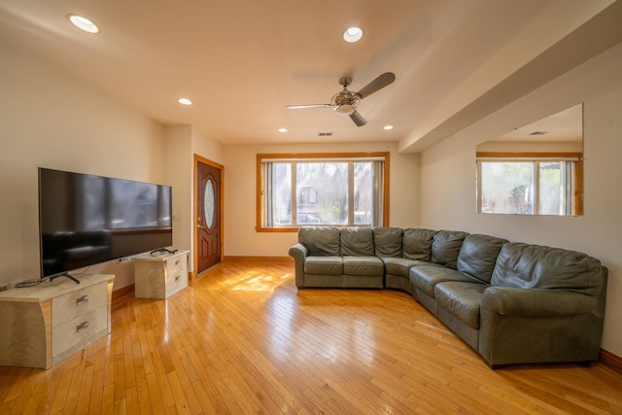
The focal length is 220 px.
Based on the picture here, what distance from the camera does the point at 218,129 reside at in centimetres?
407

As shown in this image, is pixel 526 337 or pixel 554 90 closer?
pixel 526 337

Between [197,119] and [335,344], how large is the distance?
3714 millimetres

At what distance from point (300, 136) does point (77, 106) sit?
316cm

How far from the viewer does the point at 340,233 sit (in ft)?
13.3

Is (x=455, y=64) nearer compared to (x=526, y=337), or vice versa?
(x=526, y=337)

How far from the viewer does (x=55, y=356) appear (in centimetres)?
179

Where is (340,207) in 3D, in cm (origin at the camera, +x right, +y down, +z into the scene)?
(67, 0, 500)

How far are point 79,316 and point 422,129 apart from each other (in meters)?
4.82

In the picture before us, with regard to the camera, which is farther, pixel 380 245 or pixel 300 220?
pixel 300 220

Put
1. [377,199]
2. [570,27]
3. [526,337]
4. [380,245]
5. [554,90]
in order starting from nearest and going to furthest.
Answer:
[570,27], [526,337], [554,90], [380,245], [377,199]

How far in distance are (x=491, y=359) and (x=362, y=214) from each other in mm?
3422

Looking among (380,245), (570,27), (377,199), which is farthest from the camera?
(377,199)

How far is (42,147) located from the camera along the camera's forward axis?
2217 mm

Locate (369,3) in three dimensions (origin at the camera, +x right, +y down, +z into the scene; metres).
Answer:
(0.41, -1.43, 1.55)

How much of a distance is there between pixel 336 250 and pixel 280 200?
1.90 metres

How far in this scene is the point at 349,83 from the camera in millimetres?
2490

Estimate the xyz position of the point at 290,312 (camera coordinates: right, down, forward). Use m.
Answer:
(-0.25, 1.27, 2.68)

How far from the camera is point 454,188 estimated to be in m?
3.62

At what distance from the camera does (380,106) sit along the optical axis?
3111 millimetres

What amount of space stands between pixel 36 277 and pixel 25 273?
89 millimetres

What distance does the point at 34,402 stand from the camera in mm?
1442

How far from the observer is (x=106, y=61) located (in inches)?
85.3
